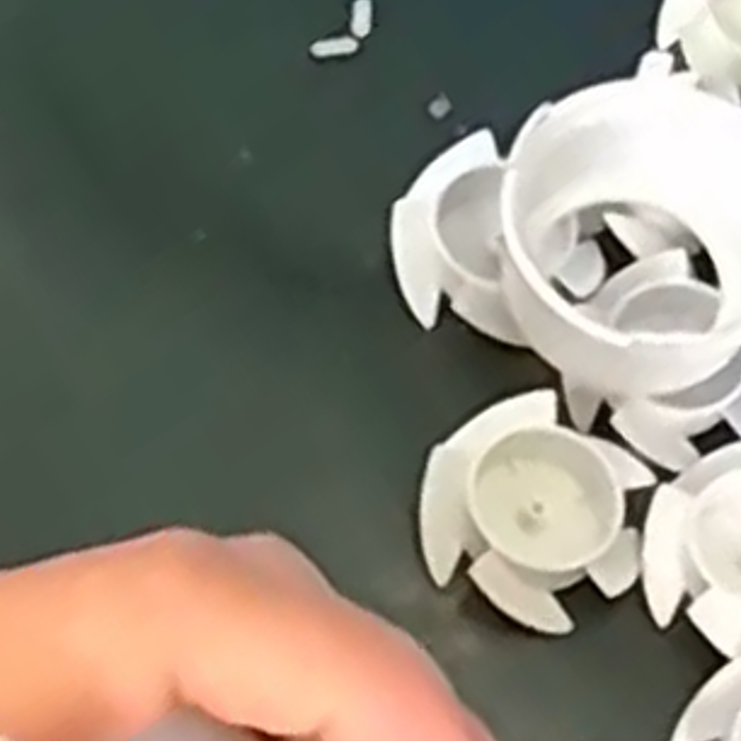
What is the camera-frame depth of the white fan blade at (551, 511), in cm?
29.4
